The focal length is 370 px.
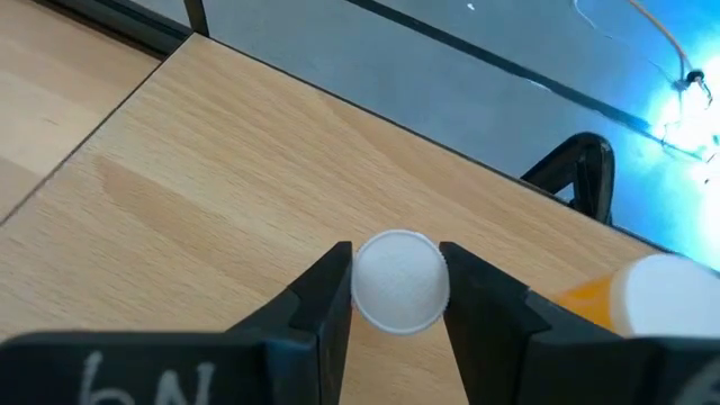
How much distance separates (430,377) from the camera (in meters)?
0.146

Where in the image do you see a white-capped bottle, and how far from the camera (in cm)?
(401,280), 9.2 cm

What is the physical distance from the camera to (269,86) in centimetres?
19.3

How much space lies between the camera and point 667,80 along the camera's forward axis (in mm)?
1721

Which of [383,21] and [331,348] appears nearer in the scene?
[331,348]

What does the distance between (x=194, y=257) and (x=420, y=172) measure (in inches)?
4.43

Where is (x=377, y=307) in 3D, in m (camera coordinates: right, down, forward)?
(0.004, 0.026, 0.090)

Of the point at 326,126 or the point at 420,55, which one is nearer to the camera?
the point at 326,126

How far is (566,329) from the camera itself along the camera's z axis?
0.060m

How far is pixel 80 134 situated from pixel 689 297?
0.286m

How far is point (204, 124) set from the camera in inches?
6.96

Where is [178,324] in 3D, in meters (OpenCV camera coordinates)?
(-0.070, 0.047, 0.139)

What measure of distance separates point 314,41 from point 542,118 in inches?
38.03

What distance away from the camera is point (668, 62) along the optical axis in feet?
5.841

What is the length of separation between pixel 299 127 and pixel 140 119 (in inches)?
2.95

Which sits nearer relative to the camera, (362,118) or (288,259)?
(288,259)

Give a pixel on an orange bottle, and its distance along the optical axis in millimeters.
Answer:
(641, 295), 104 millimeters

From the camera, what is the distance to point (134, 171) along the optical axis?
0.161 m

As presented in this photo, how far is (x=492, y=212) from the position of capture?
0.184m
